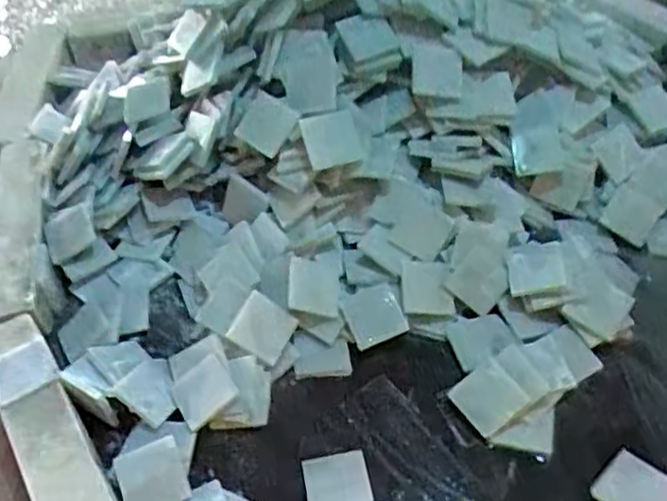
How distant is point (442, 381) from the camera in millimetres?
579

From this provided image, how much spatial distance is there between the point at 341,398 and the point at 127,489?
18.4cm

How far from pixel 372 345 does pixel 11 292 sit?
31.6cm

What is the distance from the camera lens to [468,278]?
598mm

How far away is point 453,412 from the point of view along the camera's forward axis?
1.845 ft

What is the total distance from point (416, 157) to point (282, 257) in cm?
14.7

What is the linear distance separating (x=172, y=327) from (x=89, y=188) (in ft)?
0.517

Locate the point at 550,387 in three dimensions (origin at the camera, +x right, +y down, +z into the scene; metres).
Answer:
(0.172, 0.109, 0.545)

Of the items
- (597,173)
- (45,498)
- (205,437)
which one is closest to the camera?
(45,498)

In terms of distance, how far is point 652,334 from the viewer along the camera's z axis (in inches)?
23.00

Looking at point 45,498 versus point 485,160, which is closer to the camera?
point 45,498

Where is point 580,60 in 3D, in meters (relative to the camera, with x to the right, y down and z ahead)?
(0.222, -0.171, 0.615)

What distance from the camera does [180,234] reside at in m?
0.671

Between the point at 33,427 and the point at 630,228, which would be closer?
the point at 33,427

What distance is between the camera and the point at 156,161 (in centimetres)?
62.8

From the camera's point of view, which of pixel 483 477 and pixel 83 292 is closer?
pixel 483 477

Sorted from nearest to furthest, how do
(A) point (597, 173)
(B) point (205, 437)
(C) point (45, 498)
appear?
1. (C) point (45, 498)
2. (B) point (205, 437)
3. (A) point (597, 173)

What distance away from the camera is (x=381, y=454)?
1.798 feet

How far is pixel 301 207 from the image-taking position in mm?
611

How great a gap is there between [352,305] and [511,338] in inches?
5.51

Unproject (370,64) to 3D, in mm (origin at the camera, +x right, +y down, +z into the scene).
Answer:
(29, -146, 538)

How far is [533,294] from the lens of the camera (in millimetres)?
579

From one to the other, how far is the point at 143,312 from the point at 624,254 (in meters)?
0.443
